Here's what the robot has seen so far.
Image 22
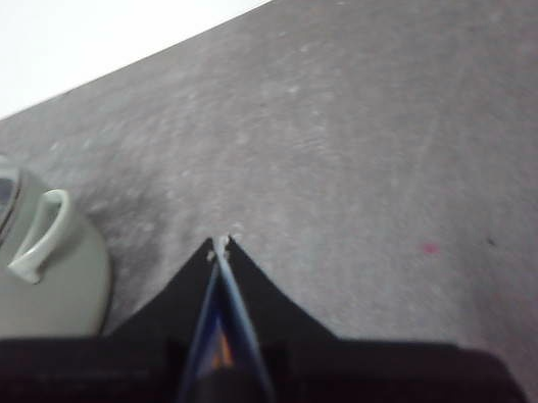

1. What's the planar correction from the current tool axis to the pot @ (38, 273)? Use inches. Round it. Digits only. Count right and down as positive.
[-5, 5]
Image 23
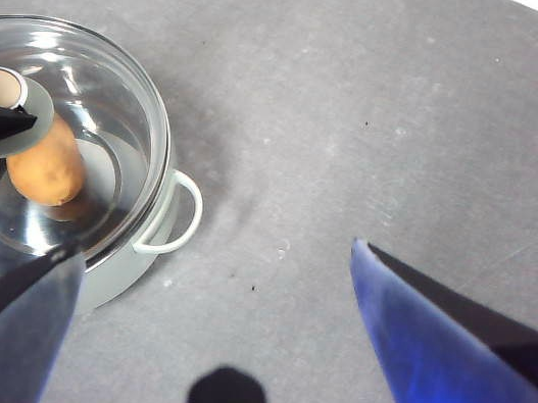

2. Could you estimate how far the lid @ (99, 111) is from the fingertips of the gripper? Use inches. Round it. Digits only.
14
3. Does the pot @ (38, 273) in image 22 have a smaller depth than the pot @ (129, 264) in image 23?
yes
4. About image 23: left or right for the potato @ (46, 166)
left
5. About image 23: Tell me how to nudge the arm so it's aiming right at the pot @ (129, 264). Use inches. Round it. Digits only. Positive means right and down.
[-3, 6]
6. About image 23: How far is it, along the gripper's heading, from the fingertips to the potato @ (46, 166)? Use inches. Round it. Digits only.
10
